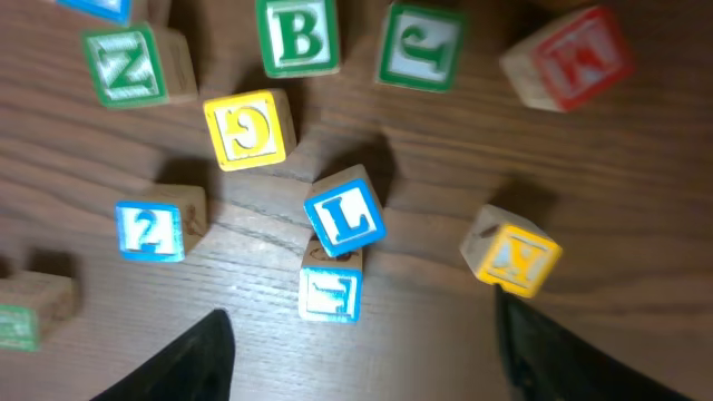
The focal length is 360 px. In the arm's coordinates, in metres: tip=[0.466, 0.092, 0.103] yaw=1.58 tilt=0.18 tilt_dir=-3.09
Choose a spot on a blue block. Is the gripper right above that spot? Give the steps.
Blue block: pixel (330, 285)
Spot straight below the gripper: (354, 235)
Gap right in the picture: about -0.011 m
Gap up in the picture: about -0.027 m
Picture right, in the arm's axes = (cos(yaw), sin(yaw)) = (cos(1.58), sin(1.58)) = (-0.009, 1.000)
Picture up, in the arm's axes = (-sin(yaw), cos(yaw)) = (-1.000, -0.009)
Move = gap right * picture right + gap up * picture up = -0.011 * (-0.009, 1.000) + (-0.027) * (-1.000, -0.009) = (0.027, -0.011) m
Goal = tip + move = (0.466, 0.092) + (0.027, -0.011) = (0.493, 0.081) m
Length of the move = sqrt(0.027^2 + (-0.011)^2) = 0.029 m
Lined up (within 0.02 m)? 0.029 >= 0.02, so no
